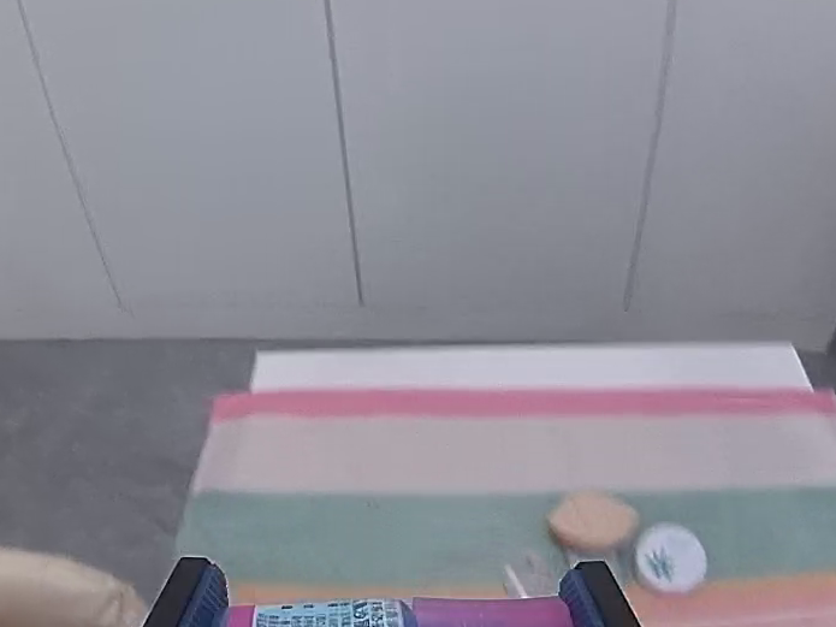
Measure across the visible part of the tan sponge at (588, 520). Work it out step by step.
True size ≈ 6.0 cm
Edge pixels: (557, 505), (629, 541)
Size in the image = √((629 - 557)² + (541 - 505)²) = 80 px
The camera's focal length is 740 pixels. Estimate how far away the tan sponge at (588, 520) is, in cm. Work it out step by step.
Depth = focal length · true size / size in the image = 740 · 6.0 / 80 = 55.5 cm
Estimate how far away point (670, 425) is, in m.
0.611
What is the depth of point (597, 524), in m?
0.521
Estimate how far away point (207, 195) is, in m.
1.137
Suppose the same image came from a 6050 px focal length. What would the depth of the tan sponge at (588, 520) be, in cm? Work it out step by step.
Depth = focal length · true size / size in the image = 6050 · 6.0 / 80 = 453.8 cm
